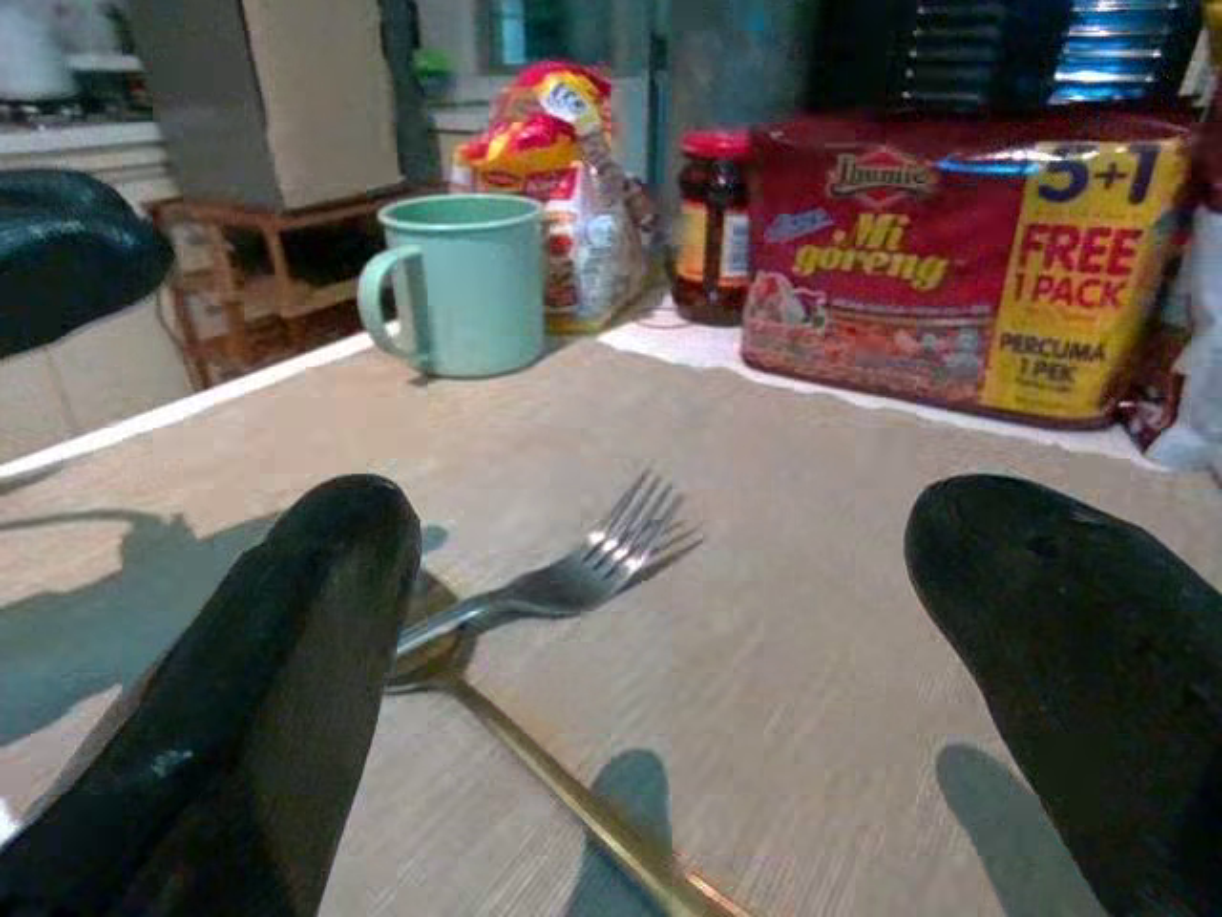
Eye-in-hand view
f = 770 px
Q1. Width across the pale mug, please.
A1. roughly 9.1 cm

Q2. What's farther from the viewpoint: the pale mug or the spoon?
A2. the pale mug

